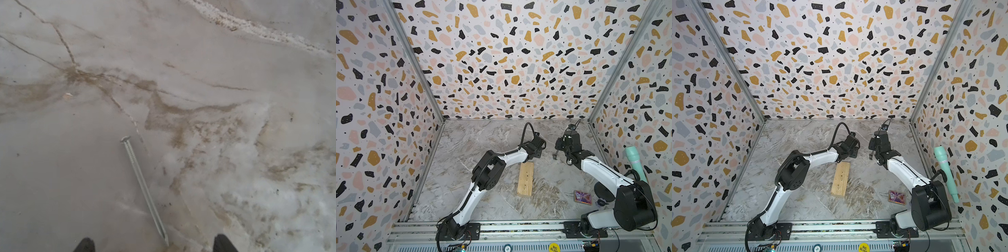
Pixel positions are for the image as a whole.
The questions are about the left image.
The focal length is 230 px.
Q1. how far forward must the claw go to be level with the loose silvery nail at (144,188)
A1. ~3.7 centimetres

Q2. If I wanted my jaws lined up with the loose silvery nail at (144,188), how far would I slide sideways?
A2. 0.6 centimetres left

